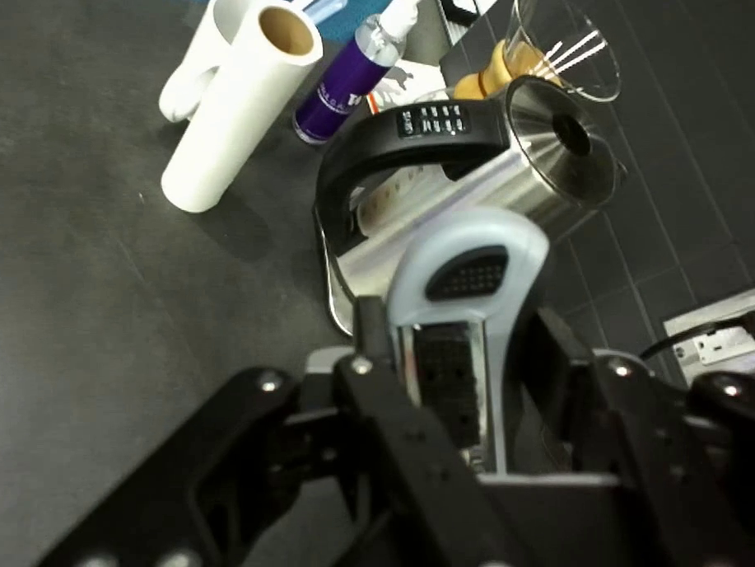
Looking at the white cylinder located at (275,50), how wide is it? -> Probably around 5.0 cm.
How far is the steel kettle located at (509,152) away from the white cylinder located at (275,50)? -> Somewhere around 17.4 cm.
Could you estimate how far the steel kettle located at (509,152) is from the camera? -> About 42.4 cm from the camera.
